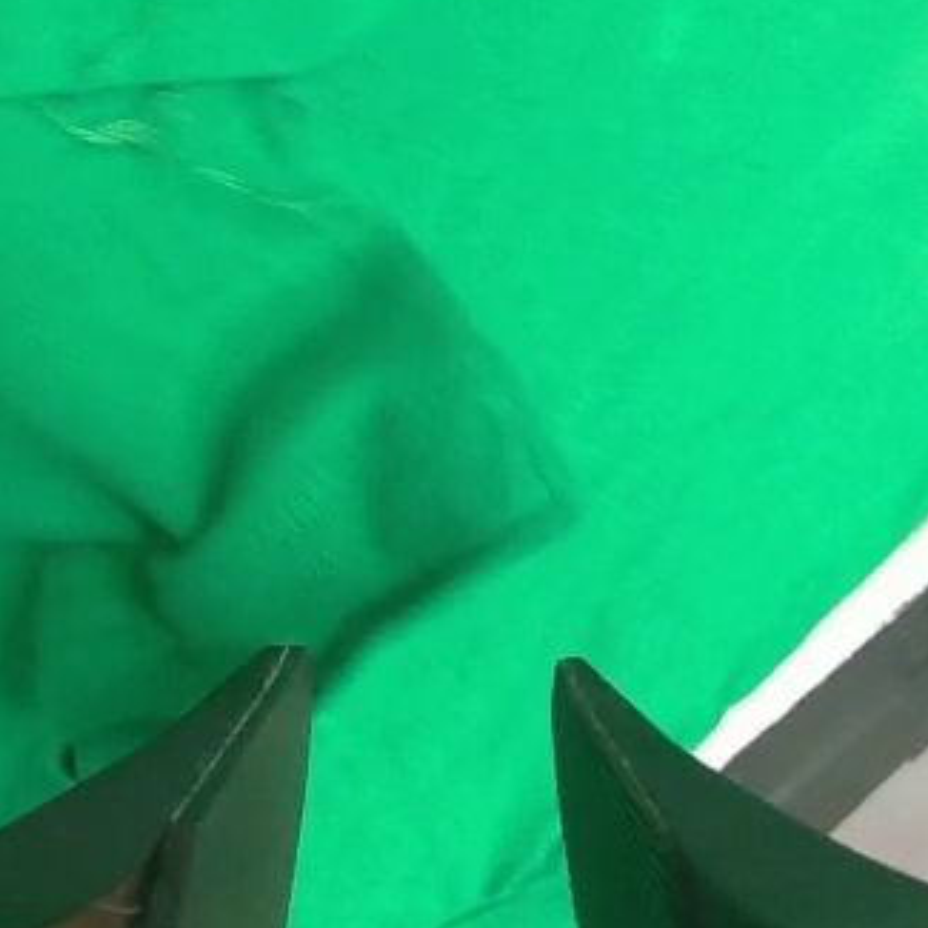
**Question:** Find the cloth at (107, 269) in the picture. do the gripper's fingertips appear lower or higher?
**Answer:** Lower

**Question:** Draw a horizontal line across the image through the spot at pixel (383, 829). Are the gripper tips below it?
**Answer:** No

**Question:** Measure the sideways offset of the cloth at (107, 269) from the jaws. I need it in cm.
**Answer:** Left by 4.2 cm

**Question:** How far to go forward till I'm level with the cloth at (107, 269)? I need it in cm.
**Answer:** About 4.2 cm

